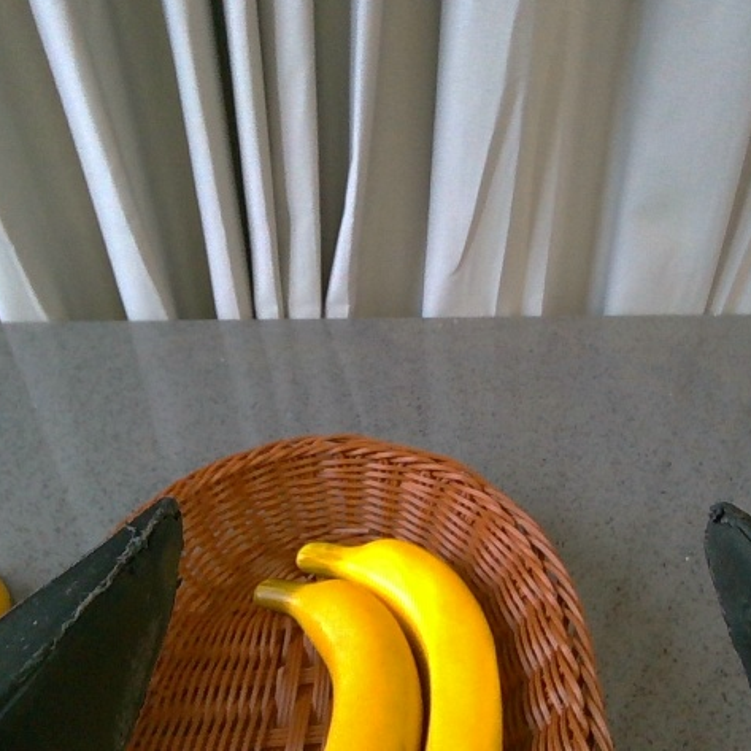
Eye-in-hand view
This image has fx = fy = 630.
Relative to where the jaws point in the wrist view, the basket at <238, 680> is 8.7 in down.
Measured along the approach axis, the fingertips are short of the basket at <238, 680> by 4.8 in.
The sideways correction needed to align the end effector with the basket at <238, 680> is 3.4 in to the left.
